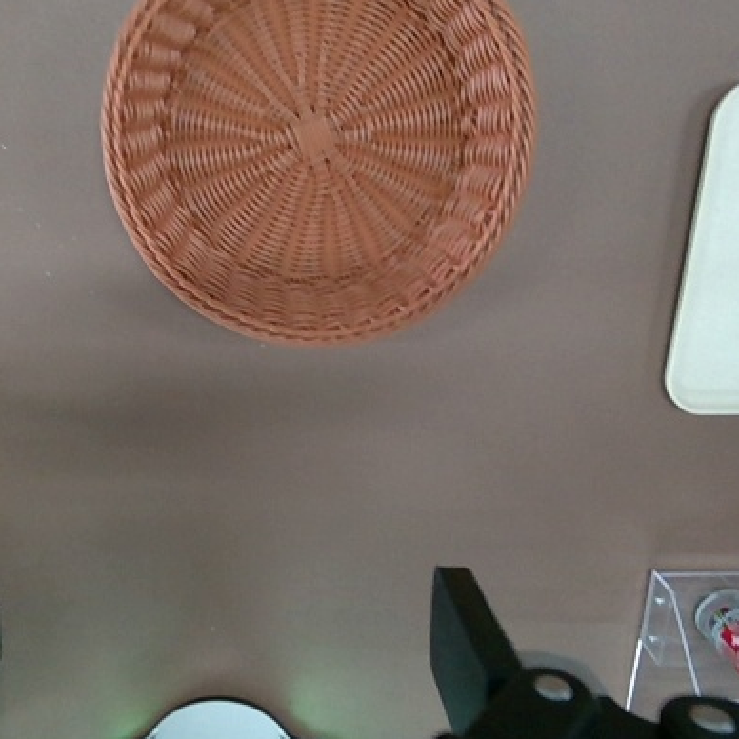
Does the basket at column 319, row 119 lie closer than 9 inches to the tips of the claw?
no
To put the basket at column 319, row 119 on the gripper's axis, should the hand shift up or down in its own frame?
up
